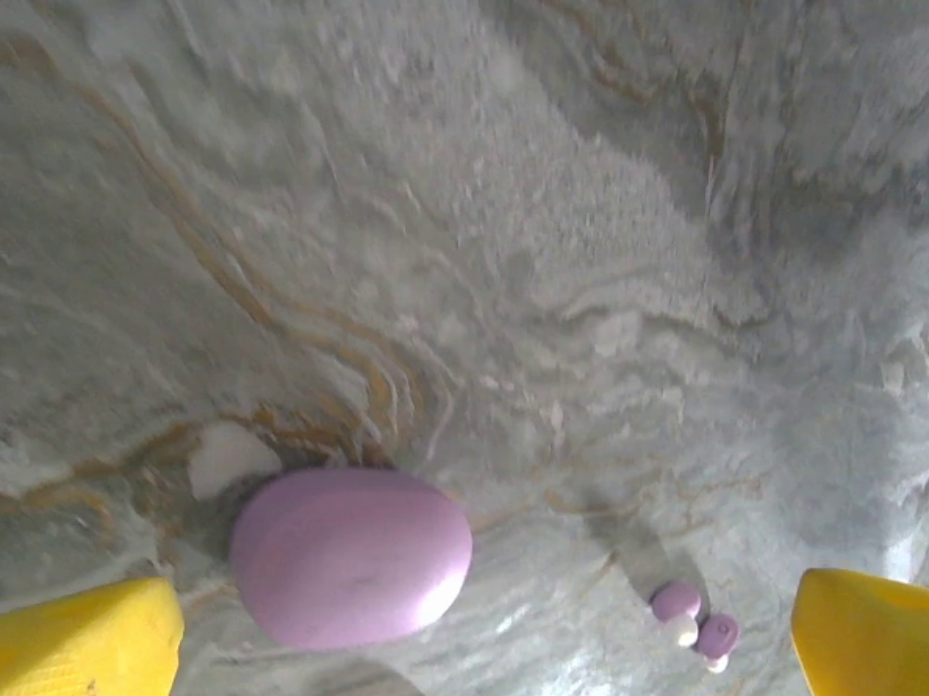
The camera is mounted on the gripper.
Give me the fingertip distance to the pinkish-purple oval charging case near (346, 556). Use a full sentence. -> The Euclidean distance from the gripper fingertips to the pinkish-purple oval charging case near (346, 556) is 0.056 meters.
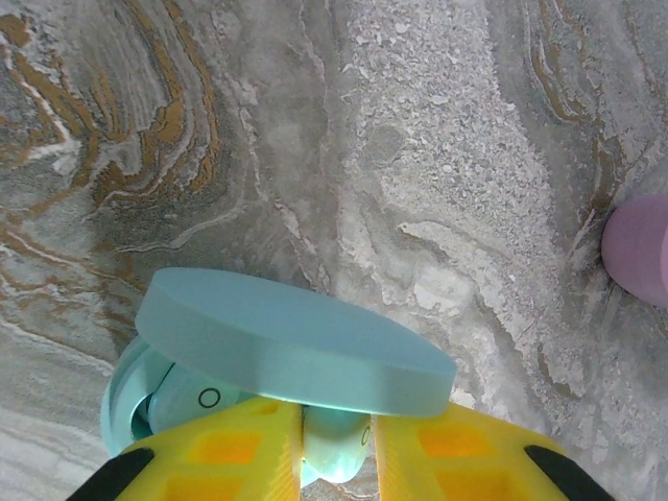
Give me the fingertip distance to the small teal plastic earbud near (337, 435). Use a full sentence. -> The Euclidean distance from the gripper fingertips to the small teal plastic earbud near (337, 435) is 0.015 meters.
